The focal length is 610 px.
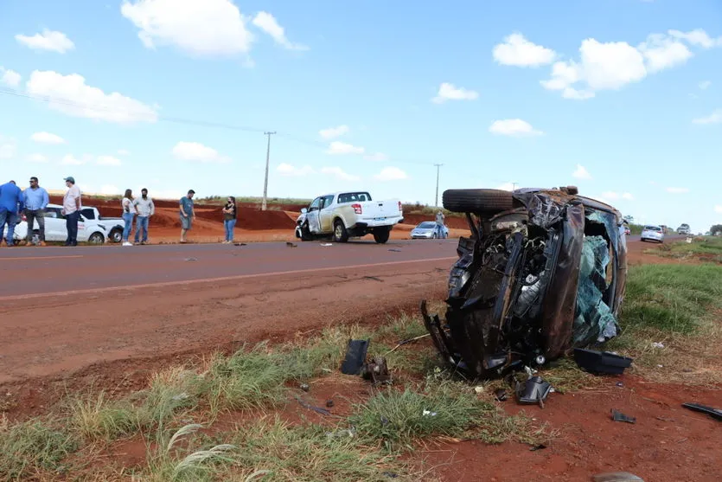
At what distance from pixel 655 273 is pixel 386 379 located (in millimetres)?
9016

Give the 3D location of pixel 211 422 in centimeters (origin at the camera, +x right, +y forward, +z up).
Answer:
(-101, 412, -123)

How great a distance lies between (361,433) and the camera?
157 inches

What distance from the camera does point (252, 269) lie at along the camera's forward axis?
12.0m

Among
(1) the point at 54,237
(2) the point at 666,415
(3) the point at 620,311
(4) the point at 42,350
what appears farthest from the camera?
(1) the point at 54,237

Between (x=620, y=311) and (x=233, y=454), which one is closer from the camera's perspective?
(x=233, y=454)

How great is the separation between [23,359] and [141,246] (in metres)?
12.2

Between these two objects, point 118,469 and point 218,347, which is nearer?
point 118,469

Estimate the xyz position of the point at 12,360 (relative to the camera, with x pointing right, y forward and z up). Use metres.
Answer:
(-3.01, 5.25, -1.03)

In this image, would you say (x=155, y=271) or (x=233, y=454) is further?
(x=155, y=271)

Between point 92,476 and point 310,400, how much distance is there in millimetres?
1872

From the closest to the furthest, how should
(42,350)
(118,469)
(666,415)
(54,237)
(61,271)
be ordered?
(118,469), (666,415), (42,350), (61,271), (54,237)

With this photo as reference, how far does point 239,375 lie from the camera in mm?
4914

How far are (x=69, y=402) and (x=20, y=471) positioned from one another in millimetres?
1179

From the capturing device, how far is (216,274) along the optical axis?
10.9 metres

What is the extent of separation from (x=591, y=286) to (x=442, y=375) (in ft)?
6.02

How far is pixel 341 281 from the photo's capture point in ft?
35.6

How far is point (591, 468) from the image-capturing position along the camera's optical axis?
12.1ft

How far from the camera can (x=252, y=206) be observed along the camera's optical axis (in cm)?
7438

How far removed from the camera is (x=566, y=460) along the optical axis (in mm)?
3785

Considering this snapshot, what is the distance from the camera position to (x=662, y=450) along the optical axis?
3.99 metres

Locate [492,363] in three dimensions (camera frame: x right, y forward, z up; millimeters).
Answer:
(1087, 5031, -1009)

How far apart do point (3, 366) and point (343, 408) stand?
115 inches
